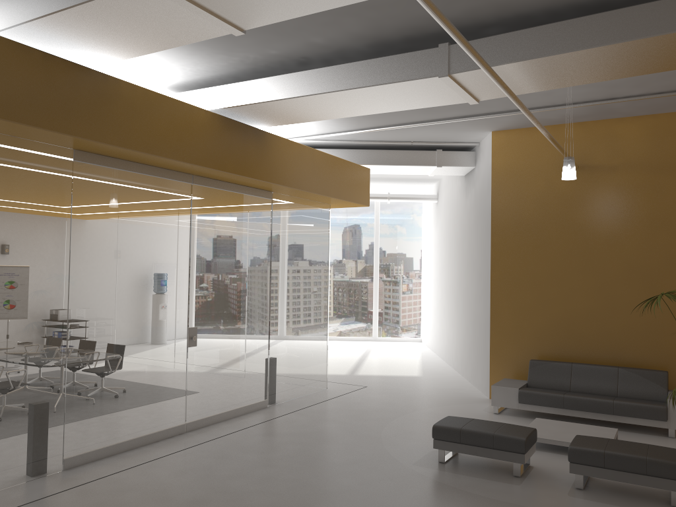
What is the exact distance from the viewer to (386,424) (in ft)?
26.2

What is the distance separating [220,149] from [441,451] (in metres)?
4.39

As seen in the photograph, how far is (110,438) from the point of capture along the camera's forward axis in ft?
21.1

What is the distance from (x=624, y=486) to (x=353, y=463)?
2714 millimetres

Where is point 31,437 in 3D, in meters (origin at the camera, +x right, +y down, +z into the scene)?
(-2.95, 1.77, 5.64)

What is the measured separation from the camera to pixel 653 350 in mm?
8597

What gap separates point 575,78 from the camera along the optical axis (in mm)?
5862

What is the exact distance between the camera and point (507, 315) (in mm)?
9677

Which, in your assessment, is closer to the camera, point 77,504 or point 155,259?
point 77,504

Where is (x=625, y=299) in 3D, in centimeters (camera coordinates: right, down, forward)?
(433, 69, 881)

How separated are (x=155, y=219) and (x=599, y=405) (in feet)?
20.7

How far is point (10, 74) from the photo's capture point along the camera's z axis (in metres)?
4.97

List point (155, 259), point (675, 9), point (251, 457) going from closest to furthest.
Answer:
point (675, 9) < point (251, 457) < point (155, 259)

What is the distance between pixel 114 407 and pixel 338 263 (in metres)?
11.8

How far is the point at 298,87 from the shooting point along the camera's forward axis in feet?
21.7

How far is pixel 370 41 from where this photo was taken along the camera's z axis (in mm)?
6189

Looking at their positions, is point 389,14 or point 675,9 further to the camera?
point 389,14

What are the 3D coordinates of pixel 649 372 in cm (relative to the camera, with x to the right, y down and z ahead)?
(441, 169, 828)

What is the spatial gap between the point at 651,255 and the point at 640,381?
186cm

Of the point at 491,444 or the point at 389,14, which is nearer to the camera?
the point at 389,14

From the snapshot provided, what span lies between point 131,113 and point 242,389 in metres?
4.18

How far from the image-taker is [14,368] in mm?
5504

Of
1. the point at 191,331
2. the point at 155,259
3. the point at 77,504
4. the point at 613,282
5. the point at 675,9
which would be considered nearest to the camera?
the point at 675,9
